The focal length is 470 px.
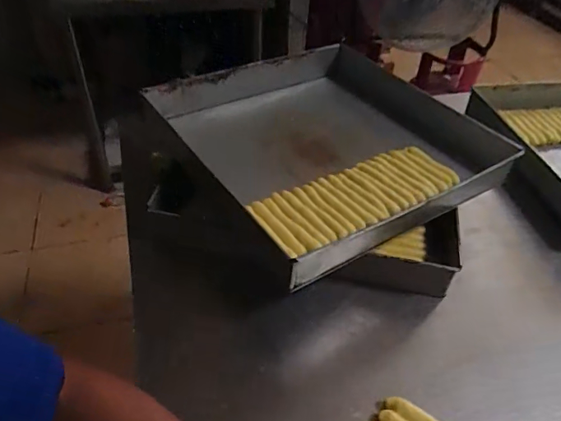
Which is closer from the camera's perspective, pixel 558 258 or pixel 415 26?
pixel 558 258

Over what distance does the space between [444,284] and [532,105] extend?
662mm

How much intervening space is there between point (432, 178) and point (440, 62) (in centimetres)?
161.9

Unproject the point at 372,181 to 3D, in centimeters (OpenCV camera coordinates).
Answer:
(13.1, -4.2, 67.4)

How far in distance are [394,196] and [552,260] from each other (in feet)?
0.848

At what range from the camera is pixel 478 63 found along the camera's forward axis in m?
2.148

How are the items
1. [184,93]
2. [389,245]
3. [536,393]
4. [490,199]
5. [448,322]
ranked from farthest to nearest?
[184,93] > [490,199] > [389,245] > [448,322] > [536,393]

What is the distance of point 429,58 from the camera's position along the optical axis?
6.856 ft

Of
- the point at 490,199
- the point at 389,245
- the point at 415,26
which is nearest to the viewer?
the point at 389,245

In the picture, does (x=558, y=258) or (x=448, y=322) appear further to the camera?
(x=558, y=258)

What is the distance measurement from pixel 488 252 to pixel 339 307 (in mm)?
246

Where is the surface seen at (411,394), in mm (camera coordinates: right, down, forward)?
(143, 201, 517)

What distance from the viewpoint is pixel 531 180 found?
72.4 centimetres

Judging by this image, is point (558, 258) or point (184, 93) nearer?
point (558, 258)

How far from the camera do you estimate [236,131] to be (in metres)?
0.828

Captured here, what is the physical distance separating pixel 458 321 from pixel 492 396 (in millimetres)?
103

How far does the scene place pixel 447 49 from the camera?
202.7 cm

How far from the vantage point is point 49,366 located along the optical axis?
34.6 centimetres

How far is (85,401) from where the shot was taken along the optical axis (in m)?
0.342

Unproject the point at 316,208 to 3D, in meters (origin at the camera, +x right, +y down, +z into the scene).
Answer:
(0.047, -0.003, 0.616)

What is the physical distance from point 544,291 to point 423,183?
218 millimetres

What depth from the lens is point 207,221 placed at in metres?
0.640

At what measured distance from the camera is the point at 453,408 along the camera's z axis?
506 mm
